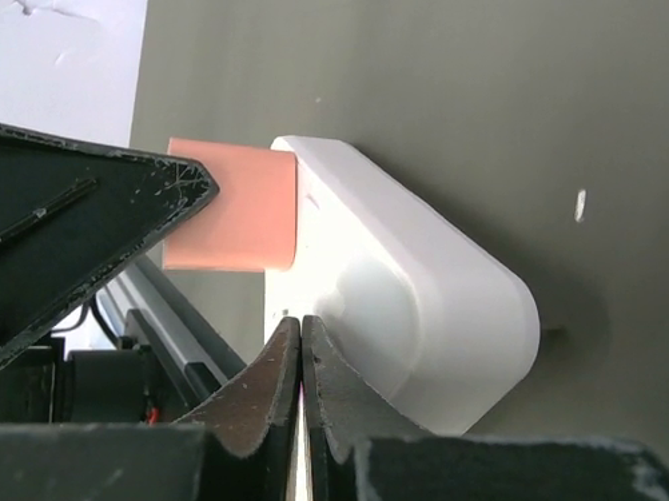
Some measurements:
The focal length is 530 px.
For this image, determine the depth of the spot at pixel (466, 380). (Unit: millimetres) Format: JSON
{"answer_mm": 120}
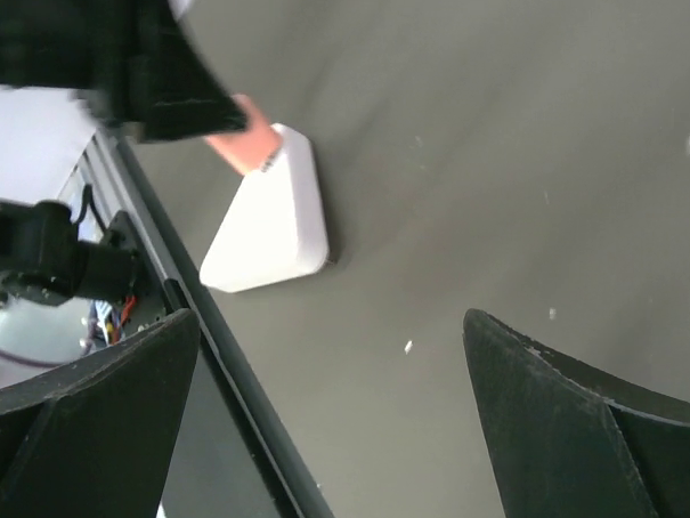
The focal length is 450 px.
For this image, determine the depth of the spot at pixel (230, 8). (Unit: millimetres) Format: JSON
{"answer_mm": 517}
